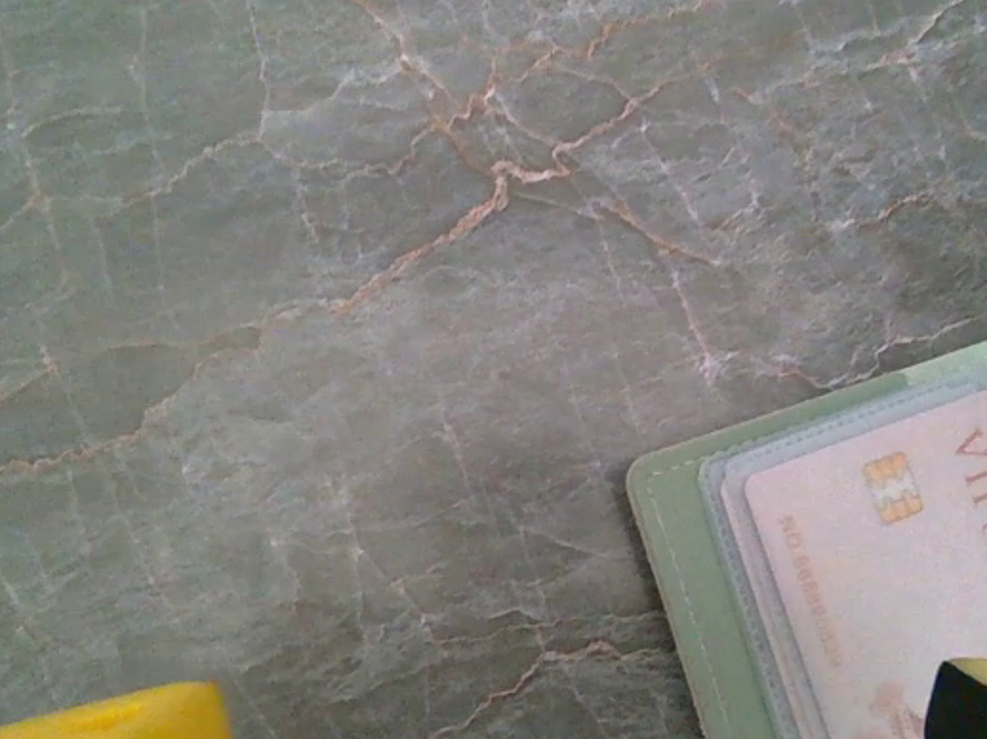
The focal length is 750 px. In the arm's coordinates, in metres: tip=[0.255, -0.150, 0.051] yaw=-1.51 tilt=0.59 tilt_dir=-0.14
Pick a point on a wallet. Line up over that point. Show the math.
Wallet: pixel (980, 501)
Going straight down, the gripper lands at: (547, 644)
Error right in the image ≈ 0.079 m
Error up in the image ≈ 0.024 m
Image right, in the arm's axes = (cos(yaw), sin(yaw)) = (cos(-1.51), sin(-1.51)) = (0.061, -0.998)
Image up, in the arm's axes = (-sin(yaw), cos(yaw)) = (0.998, 0.061)
Move = error right · image right + error up · image up = 0.079 · (0.061, -0.998) + 0.024 · (0.998, 0.061) = (0.029, -0.077) m
Goal = tip + move = (0.255, -0.150) + (0.029, -0.077) = (0.284, -0.227) m
Distance to move = √(0.029² + (-0.077)²) = 0.082 m
Already lined up (within 0.02 m)? 0.082 ≥ 0.02, so no
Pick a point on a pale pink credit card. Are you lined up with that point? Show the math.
Pale pink credit card: pixel (907, 534)
Going straight down, the gripper lands at: (547, 644)
Error right in the image ≈ 0.063 m
Error up in the image ≈ 0.019 m
Image right, in the arm's axes = (cos(yaw), sin(yaw)) = (cos(-1.51), sin(-1.51)) = (0.061, -0.998)
Image up, in the arm's axes = (-sin(yaw), cos(yaw)) = (0.998, 0.061)
Move = error right · image right + error up · image up = 0.063 · (0.061, -0.998) + 0.019 · (0.998, 0.061) = (0.023, -0.062) m
Goal = tip + move = (0.255, -0.150) + (0.023, -0.062) = (0.278, -0.212) m
Distance to move = √(0.023² + (-0.062)²) = 0.066 m
Lined up (within 0.02 m)? 0.066 ≥ 0.02, so no
